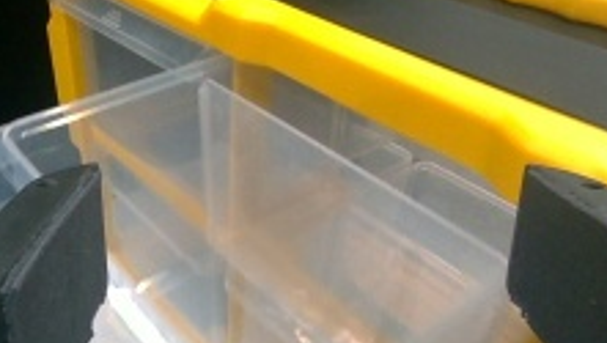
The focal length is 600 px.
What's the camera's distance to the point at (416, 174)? approx. 17.1 centimetres
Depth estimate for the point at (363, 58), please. approx. 16.3 centimetres
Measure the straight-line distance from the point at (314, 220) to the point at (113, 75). approx. 14.3 centimetres
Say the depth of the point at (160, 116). approx. 19.5 centimetres
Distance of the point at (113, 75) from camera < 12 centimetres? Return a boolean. false
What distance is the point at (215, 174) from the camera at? approx. 21.3 centimetres
